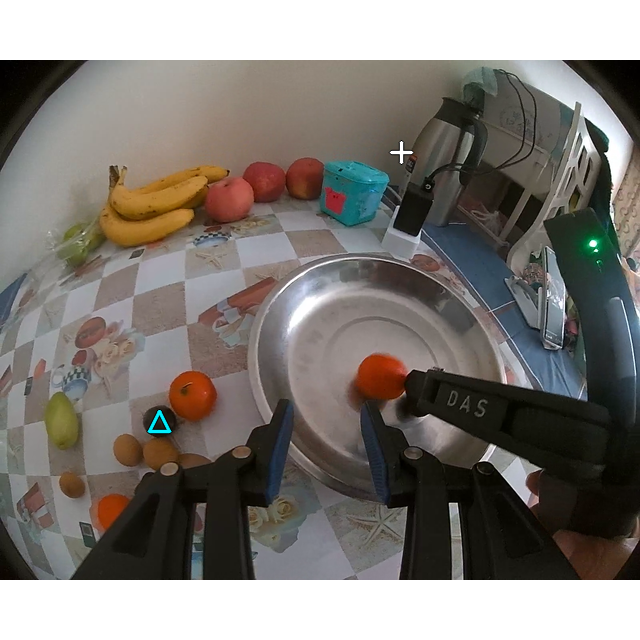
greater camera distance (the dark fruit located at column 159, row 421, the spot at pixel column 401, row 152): the spot at pixel column 401, row 152
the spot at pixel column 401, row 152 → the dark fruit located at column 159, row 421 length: 64.6 cm
